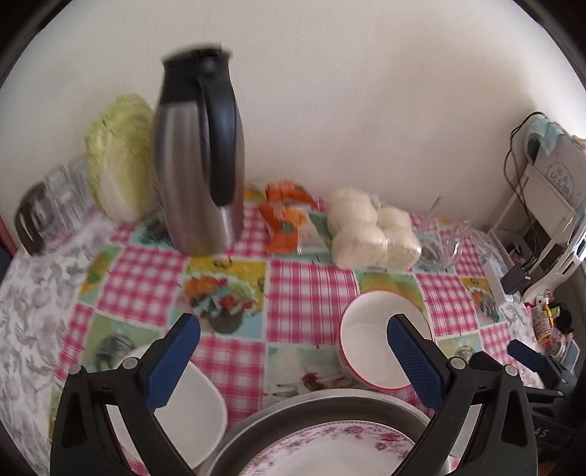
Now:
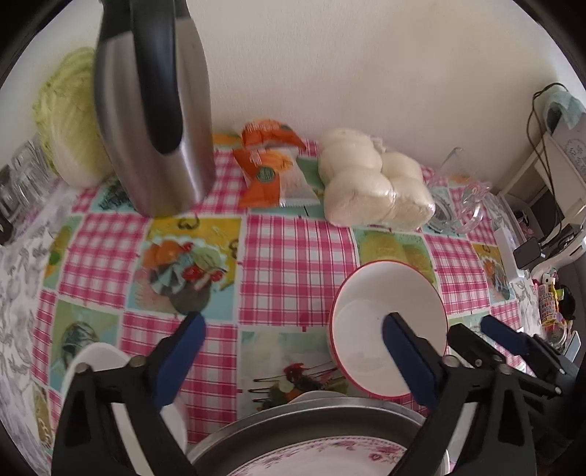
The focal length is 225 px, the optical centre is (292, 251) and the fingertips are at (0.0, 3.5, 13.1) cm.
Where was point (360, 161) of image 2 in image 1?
[360, 216]
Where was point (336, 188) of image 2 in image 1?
[341, 239]
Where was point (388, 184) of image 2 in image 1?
[382, 234]
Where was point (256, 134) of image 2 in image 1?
[277, 194]
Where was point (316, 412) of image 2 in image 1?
[329, 400]
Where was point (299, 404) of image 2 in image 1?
[316, 393]
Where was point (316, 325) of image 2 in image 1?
[327, 343]
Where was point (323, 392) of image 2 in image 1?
[334, 390]
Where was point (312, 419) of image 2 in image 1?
[325, 408]
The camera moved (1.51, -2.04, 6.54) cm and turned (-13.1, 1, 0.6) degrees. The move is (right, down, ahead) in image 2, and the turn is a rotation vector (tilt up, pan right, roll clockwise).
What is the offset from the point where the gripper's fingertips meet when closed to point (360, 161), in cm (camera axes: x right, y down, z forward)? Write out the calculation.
Match in image 1: (360, 216)
Lens distortion: small
Corrected for the turn = (360, 216) rotated by (13.1, -1, -0.6) degrees = (359, 160)
Shift in x = 359 - 360 = -1 px, too small to triangulate
Estimated depth ≈ 22.8 cm
Right of the camera ≈ 7.6 cm
Down from the camera ≈ -10.1 cm
Offset = (right, down, depth) - fingertips = (7.6, -10.1, 22.8) - (0.0, 3.5, 13.1) = (7.6, -13.6, 9.7) cm
Between the fingers? no
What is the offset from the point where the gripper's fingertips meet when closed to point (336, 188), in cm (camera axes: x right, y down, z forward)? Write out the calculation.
Match in image 1: (341, 239)
Lens distortion: small
Corrected for the turn = (341, 239) rotated by (13.1, -1, -0.6) degrees = (338, 185)
Shift in y = 185 - 188 = -3 px, too small to triangulate
Estimated depth ≈ 22.5 cm
Right of the camera ≈ 4.6 cm
Down from the camera ≈ -6.5 cm
Offset = (right, down, depth) - fingertips = (4.6, -6.5, 22.5) - (0.0, 3.5, 13.1) = (4.6, -10.0, 9.4) cm
Between the fingers? no
